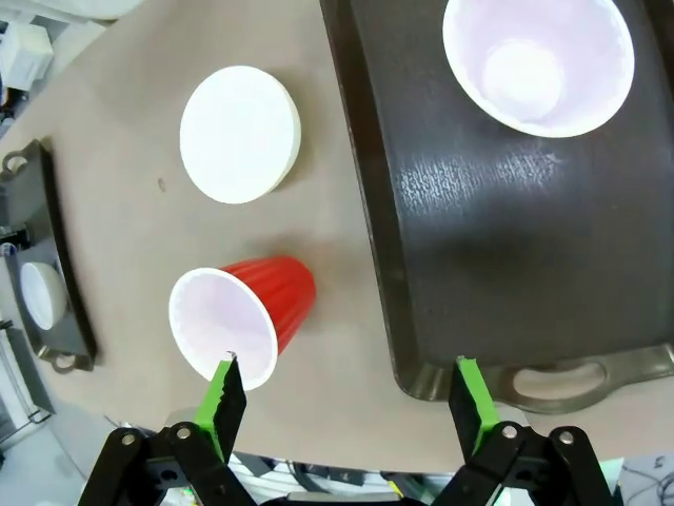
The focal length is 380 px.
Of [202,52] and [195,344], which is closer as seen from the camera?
[195,344]

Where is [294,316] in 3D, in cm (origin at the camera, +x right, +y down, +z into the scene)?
(-3.5, 4.4, 29.9)

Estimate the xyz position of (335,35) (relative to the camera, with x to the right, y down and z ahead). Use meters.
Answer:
(-0.002, -0.178, 0.266)

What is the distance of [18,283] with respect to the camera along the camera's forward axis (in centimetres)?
58.5

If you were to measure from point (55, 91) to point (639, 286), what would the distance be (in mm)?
767

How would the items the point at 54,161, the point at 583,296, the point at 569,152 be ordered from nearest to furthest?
the point at 569,152, the point at 583,296, the point at 54,161

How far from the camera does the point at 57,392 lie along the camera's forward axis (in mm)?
660

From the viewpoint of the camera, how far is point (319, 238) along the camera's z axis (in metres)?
0.340

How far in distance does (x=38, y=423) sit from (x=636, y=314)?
4540 millimetres

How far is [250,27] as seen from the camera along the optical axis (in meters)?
0.309

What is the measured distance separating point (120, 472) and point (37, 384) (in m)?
4.064

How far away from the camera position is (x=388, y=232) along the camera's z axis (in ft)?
0.984

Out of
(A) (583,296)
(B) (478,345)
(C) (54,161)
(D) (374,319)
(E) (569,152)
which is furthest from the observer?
(C) (54,161)

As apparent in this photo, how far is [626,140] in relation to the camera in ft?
0.738

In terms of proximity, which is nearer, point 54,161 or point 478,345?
point 478,345

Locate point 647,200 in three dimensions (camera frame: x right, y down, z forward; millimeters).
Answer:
(245, -48, 230)

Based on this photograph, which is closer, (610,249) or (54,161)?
(610,249)

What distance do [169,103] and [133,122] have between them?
6.4 centimetres

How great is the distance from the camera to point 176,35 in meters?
0.337

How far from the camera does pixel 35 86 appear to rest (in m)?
1.658

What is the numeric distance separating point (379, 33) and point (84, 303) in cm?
55.1

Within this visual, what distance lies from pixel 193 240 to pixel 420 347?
0.257 metres

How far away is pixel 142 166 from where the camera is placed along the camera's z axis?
394mm
